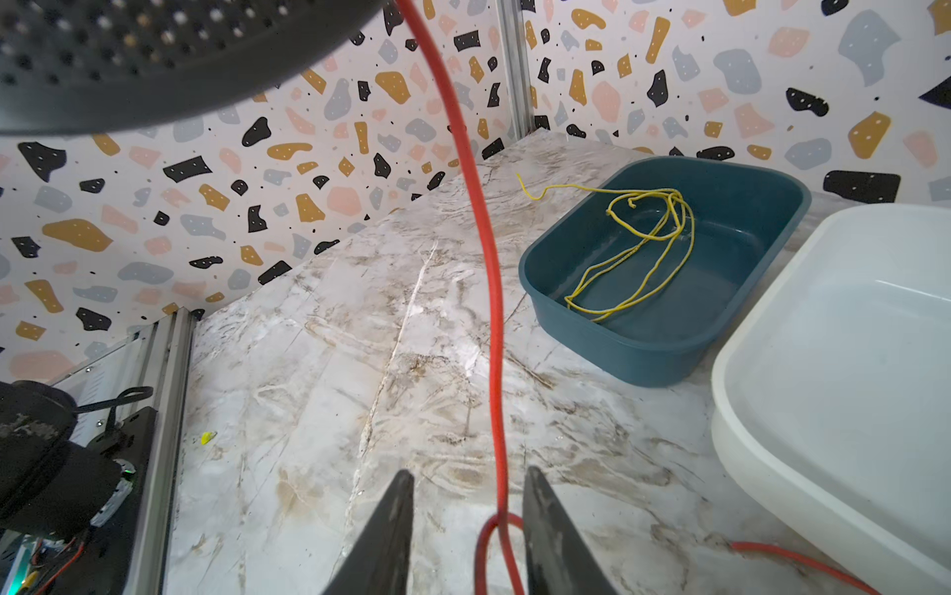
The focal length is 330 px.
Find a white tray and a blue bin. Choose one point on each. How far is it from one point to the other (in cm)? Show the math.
White tray: pixel (833, 364), depth ≈ 24.3 cm
Blue bin: pixel (748, 203), depth ≈ 33.0 cm
Difference across the image ≈ 13.2 cm
Depth difference = 33.0 - 24.3 = 8.7 cm
Distance = √(difference across the image² + depth difference²) = √(13.2² + 8.7²) = 15.8 cm
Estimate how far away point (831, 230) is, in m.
0.252
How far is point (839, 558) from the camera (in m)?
0.169
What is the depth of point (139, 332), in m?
0.540
